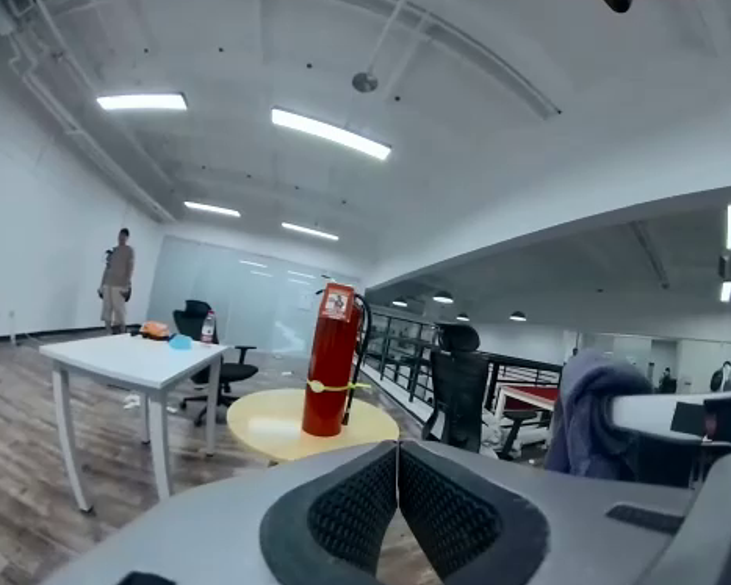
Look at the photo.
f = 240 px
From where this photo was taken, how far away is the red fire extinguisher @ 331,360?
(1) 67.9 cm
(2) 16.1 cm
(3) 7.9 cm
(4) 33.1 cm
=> 1
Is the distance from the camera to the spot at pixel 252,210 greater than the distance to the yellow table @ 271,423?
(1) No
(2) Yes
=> 2
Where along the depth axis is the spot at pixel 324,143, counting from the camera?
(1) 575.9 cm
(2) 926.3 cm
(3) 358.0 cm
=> 3
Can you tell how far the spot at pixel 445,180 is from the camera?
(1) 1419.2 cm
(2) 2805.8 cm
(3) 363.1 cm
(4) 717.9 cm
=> 3
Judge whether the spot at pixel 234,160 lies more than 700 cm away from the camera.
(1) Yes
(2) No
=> 2
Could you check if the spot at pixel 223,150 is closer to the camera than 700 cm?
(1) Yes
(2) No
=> 1
